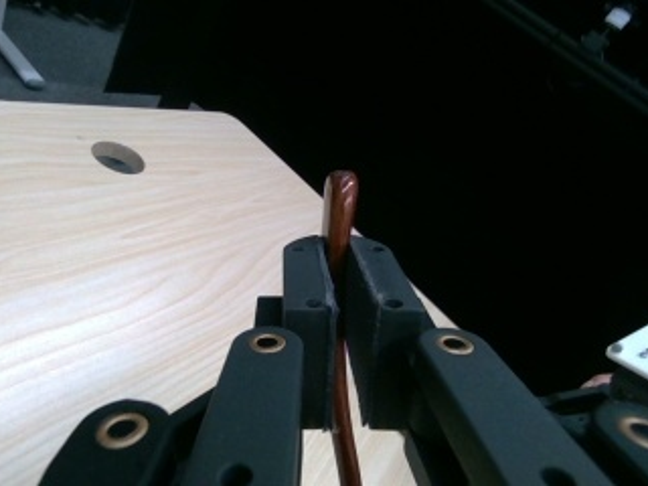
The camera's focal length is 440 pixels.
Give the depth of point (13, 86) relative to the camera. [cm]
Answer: approximately 148.0 centimetres
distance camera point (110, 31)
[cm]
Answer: approximately 228.2 centimetres
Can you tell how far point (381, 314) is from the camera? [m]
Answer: approximately 0.076 metres
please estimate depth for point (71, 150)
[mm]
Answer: approximately 372 millimetres
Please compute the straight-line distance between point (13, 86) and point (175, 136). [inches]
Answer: approximately 56.3 inches
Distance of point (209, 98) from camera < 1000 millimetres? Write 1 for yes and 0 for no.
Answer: 0
